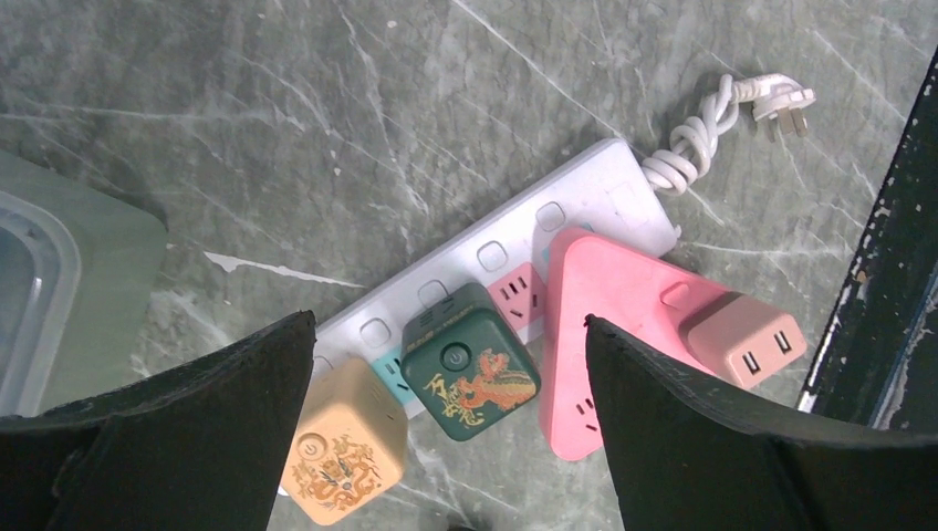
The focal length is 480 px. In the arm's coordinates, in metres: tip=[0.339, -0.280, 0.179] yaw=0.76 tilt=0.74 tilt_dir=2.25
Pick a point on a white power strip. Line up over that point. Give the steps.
White power strip: pixel (594, 196)
Spot straight below the gripper: (441, 263)
Offset right in the picture ≈ 0.091 m
Offset up in the picture ≈ 0.041 m
Picture right, in the arm's axes = (cos(yaw), sin(yaw)) = (cos(0.76), sin(0.76)) = (0.725, 0.689)
Picture up, in the arm's axes = (-sin(yaw), cos(yaw)) = (-0.689, 0.725)
Move = offset right × picture right + offset up × picture up = 0.091 × (0.725, 0.689) + 0.041 × (-0.689, 0.725) = (0.038, 0.092) m
Target = tip + move = (0.339, -0.280) + (0.038, 0.092) = (0.377, -0.188) m
Length of the move = √(0.038² + 0.092²) = 0.100 m
Lined up before the move (within 0.02 m)? 0.100 ≥ 0.02, so no
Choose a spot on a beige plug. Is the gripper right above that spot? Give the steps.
Beige plug: pixel (743, 340)
Spot straight below the gripper: (441, 263)
Offset right in the picture ≈ 0.144 m
Offset up in the picture ≈ -0.027 m
Picture right, in the arm's axes = (cos(yaw), sin(yaw)) = (cos(0.76), sin(0.76)) = (0.725, 0.689)
Picture up, in the arm's axes = (-sin(yaw), cos(yaw)) = (-0.689, 0.725)
Move = offset right × picture right + offset up × picture up = 0.144 × (0.725, 0.689) + (-0.027) × (-0.689, 0.725) = (0.123, 0.080) m
Target = tip + move = (0.339, -0.280) + (0.123, 0.080) = (0.462, -0.200) m
Length of the move = √(0.123² + 0.080²) = 0.147 m
Lined up (within 0.02 m)? 0.147 ≥ 0.02, so no
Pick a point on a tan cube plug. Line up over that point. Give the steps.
Tan cube plug: pixel (343, 469)
Spot straight below the gripper: (441, 263)
Offset right in the picture ≈ -0.050 m
Offset up in the picture ≈ -0.096 m
Picture right, in the arm's axes = (cos(yaw), sin(yaw)) = (cos(0.76), sin(0.76)) = (0.725, 0.689)
Picture up, in the arm's axes = (-sin(yaw), cos(yaw)) = (-0.689, 0.725)
Move = offset right × picture right + offset up × picture up = -0.050 × (0.725, 0.689) + (-0.096) × (-0.689, 0.725) = (0.030, -0.104) m
Target = tip + move = (0.339, -0.280) + (0.030, -0.104) = (0.369, -0.384) m
Length of the move = √(0.030² + (-0.104)²) = 0.108 m
Lined up before the move (within 0.02 m)? 0.108 ≥ 0.02, so no
